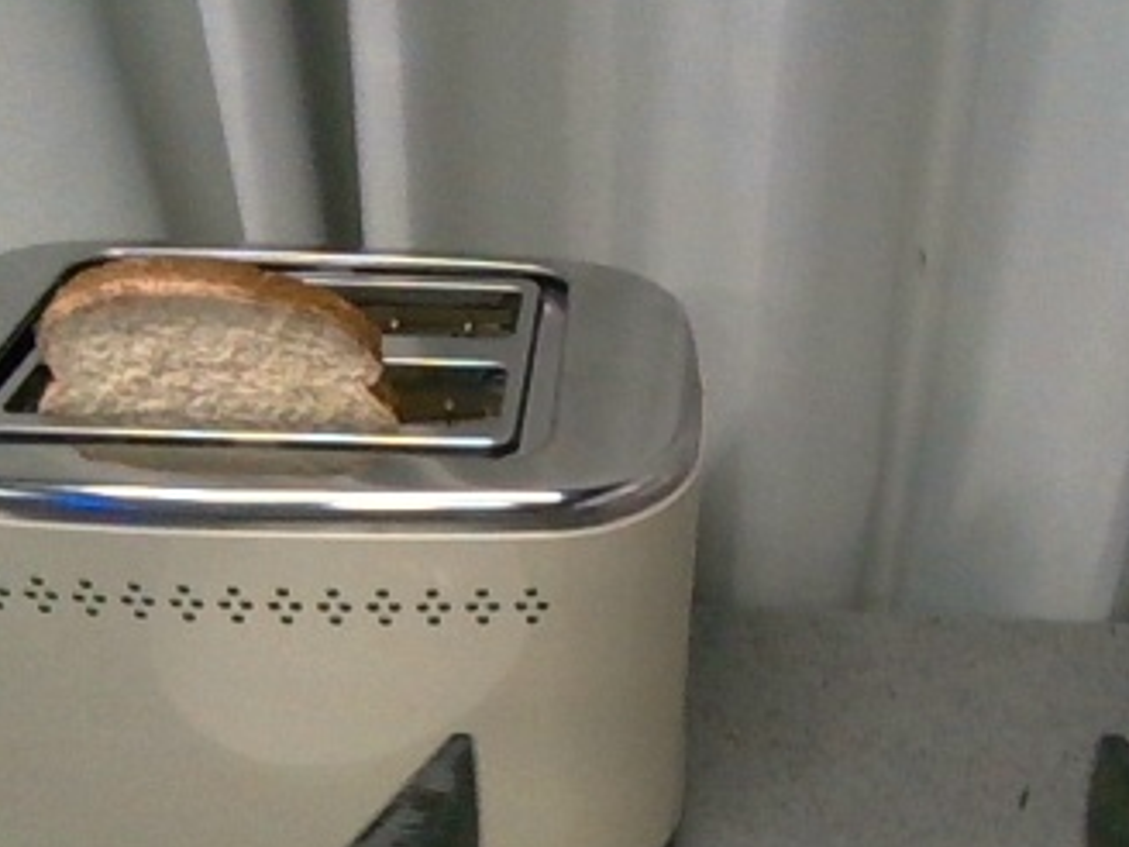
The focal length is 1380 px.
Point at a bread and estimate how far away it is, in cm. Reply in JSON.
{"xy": [208, 349], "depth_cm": 36.9}
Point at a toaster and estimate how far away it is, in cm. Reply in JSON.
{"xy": [283, 624], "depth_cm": 37.6}
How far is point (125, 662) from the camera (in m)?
0.384
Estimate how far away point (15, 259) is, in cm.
46.6
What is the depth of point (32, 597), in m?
0.371
